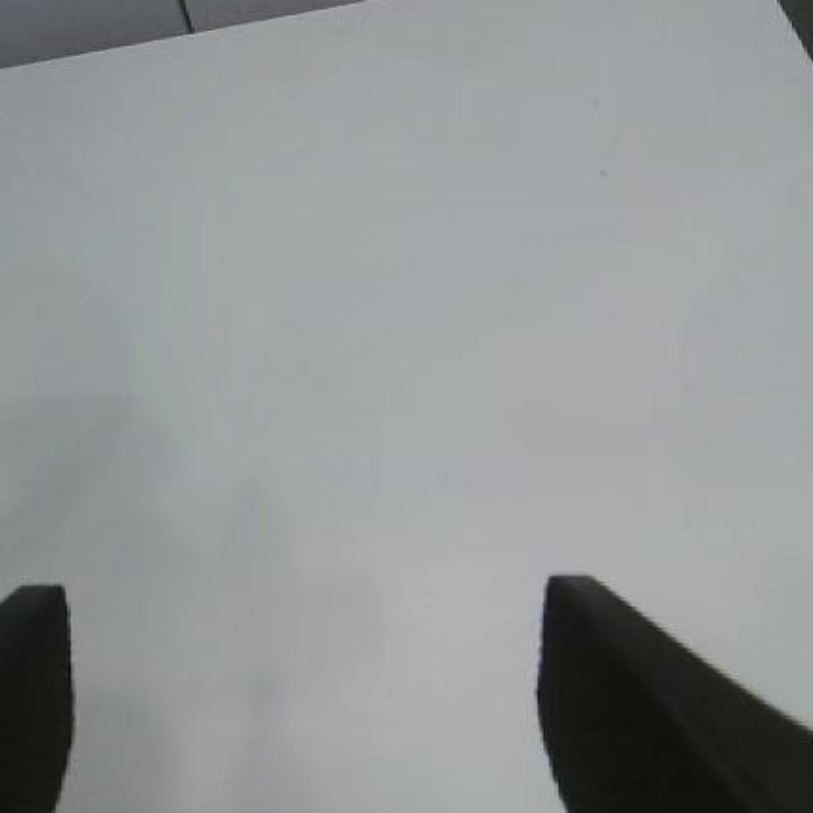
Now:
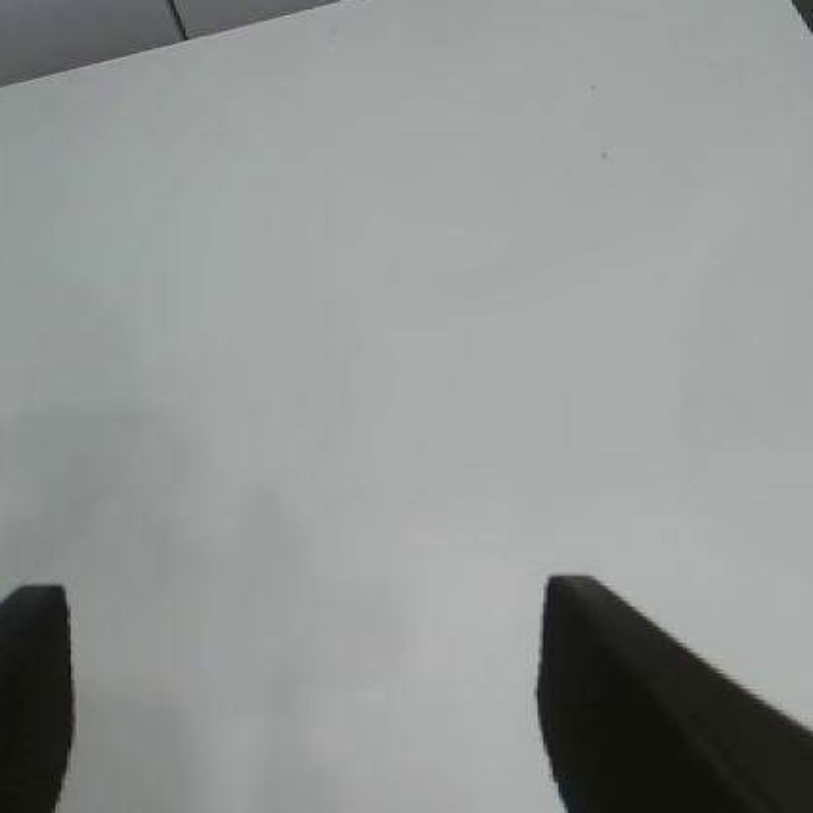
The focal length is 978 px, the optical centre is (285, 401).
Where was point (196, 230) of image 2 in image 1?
[195, 224]
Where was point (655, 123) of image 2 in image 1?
[660, 141]
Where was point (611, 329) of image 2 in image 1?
[607, 346]
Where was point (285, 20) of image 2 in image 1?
[295, 17]
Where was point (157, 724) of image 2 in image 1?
[134, 720]
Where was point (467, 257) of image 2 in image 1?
[467, 265]
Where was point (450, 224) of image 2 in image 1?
[451, 232]
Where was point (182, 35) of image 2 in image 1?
[189, 26]
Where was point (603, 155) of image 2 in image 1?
[607, 171]
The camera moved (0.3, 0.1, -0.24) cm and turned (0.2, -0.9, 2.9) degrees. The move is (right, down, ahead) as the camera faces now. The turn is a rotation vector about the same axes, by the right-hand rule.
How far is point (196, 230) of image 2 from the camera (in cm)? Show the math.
In image 1: (195, 224)
Lens distortion: small
With the camera's turn undone = (195, 224) rotated by (-0.2, 0.9, -2.9) degrees = (202, 232)
Parallax in x = 202 - 196 = 6 px, too small to triangulate
Estimated depth ≈ 41.2 cm
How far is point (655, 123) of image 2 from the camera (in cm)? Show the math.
In image 1: (660, 141)
Lens distortion: small
With the camera's turn undone = (660, 141) rotated by (-0.2, 0.9, -2.9) degrees = (664, 124)
Parallax in x = 664 - 655 = 9 px, too small to triangulate
Estimated depth ≈ 38.5 cm
